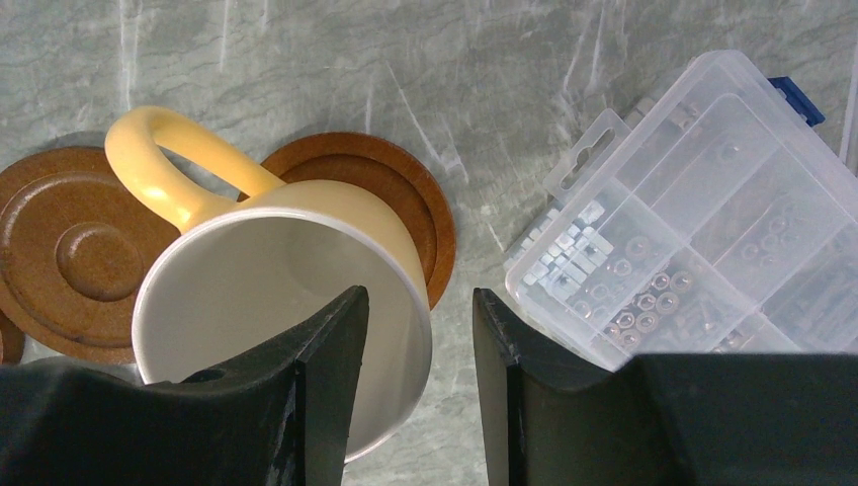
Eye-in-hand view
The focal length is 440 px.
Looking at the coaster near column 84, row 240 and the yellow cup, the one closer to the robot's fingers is the yellow cup.
